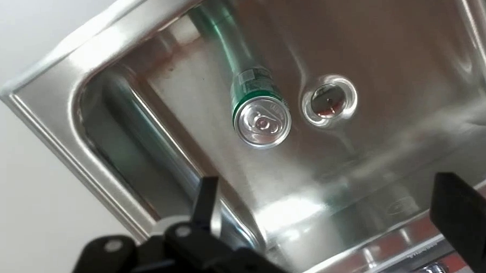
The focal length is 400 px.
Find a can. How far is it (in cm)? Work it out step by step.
Position in the image: (261, 116)
Edges: (233, 121), (281, 97)
Apparent span = √((281 − 233)² + (121 − 97)²) = 54 px
True span ≈ 5.0 cm
Depth = focal length × true span / apparent span = 400 × 5.0 / 54 = 37.0 cm
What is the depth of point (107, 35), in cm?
31.7
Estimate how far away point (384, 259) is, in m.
0.468
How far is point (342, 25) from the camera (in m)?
0.428
